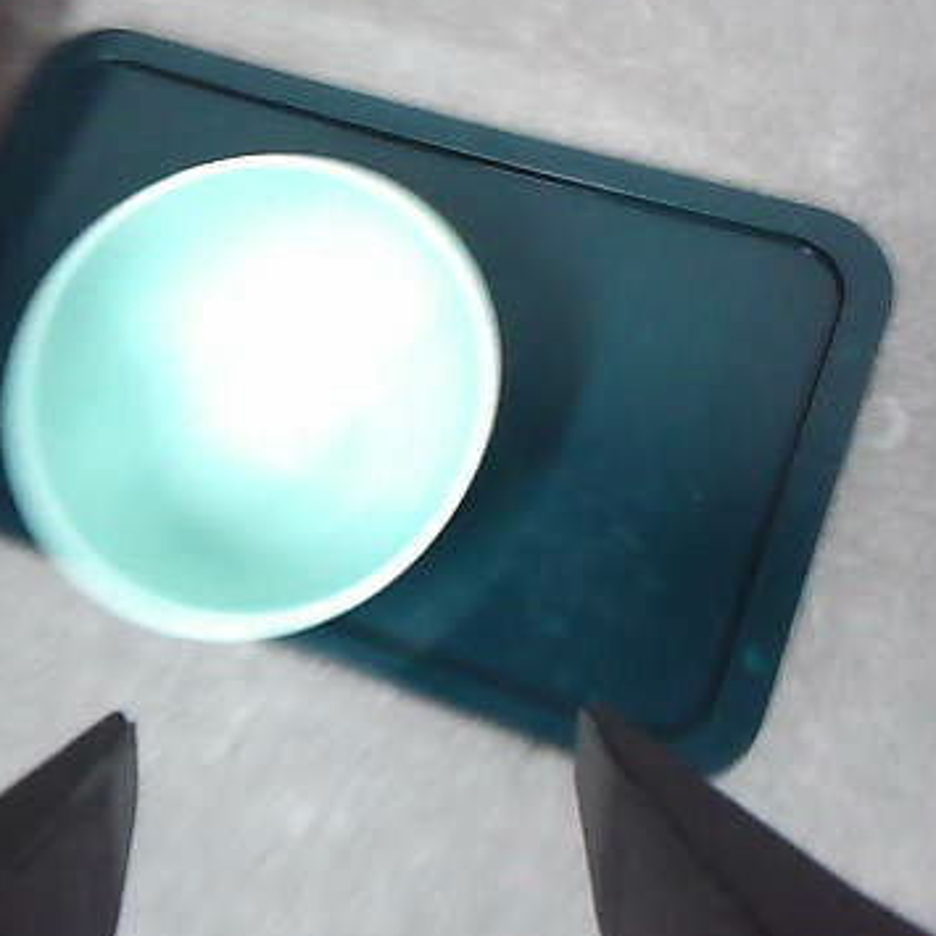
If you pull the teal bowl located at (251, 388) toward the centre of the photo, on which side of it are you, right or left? right
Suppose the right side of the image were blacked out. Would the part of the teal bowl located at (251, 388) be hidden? no
